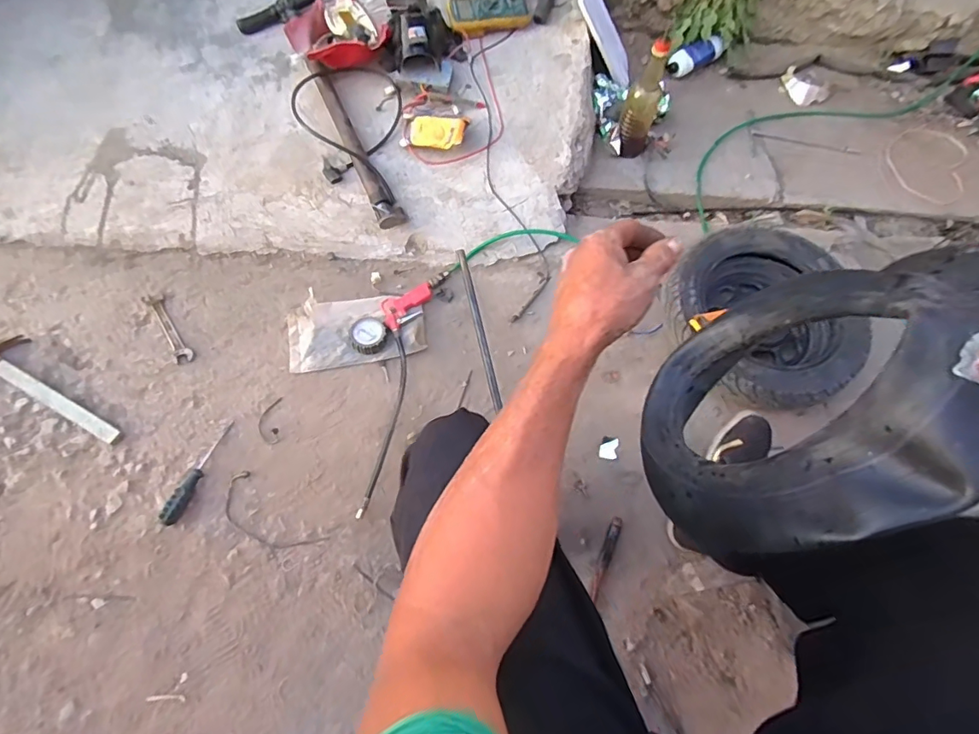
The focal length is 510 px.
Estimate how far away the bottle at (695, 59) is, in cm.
137.2
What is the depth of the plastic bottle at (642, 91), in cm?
112.0
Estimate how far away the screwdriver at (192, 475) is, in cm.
86.5
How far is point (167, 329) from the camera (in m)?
0.976
